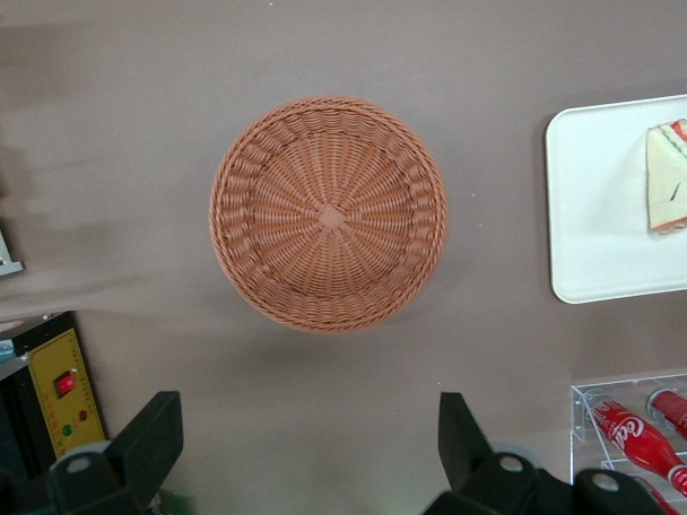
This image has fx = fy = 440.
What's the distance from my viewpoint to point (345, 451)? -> Point (345, 451) is at a depth of 65.3 centimeters.
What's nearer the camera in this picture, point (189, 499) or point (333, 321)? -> In the comparison between point (189, 499) and point (333, 321), the closer to the camera is point (333, 321).
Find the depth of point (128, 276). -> Point (128, 276) is at a depth of 60.5 centimeters.
